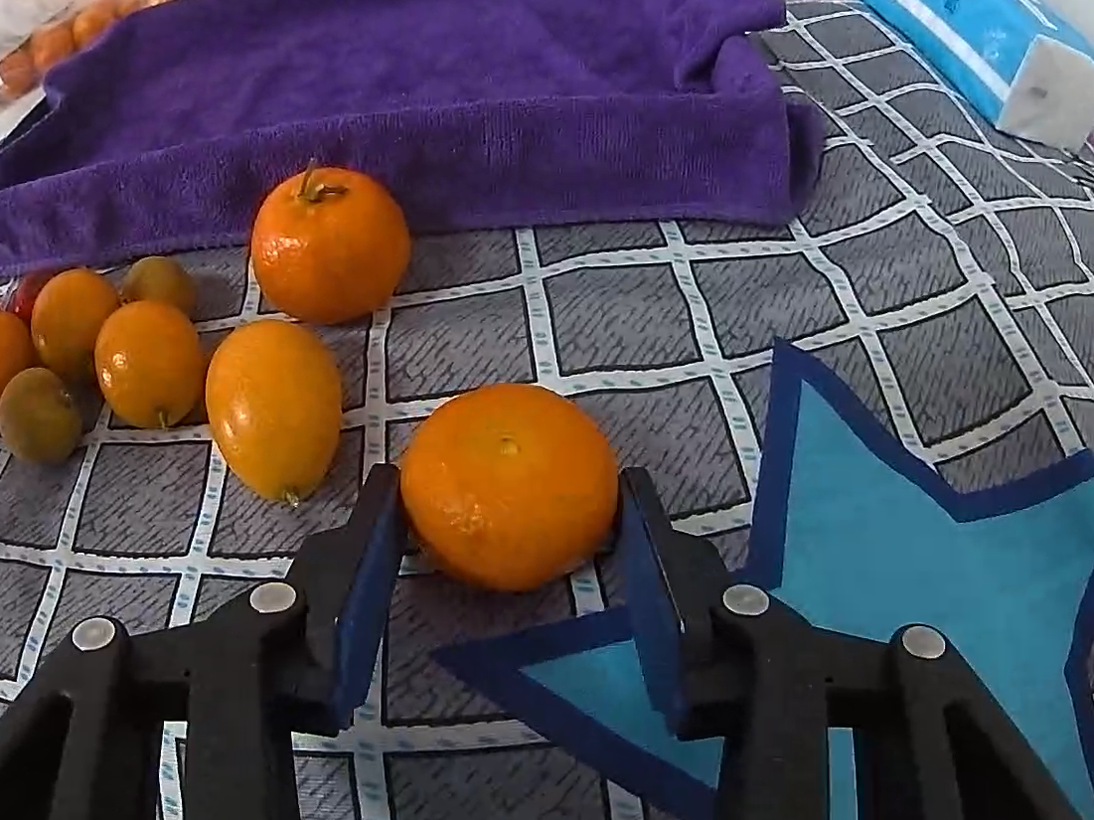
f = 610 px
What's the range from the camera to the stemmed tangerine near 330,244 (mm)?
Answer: 142 mm
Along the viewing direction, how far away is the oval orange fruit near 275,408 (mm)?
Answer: 119 mm
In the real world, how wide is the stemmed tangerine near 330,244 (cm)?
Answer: 4 cm
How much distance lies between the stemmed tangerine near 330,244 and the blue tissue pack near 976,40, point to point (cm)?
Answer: 28 cm
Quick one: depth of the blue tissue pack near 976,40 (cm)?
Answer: 19 cm
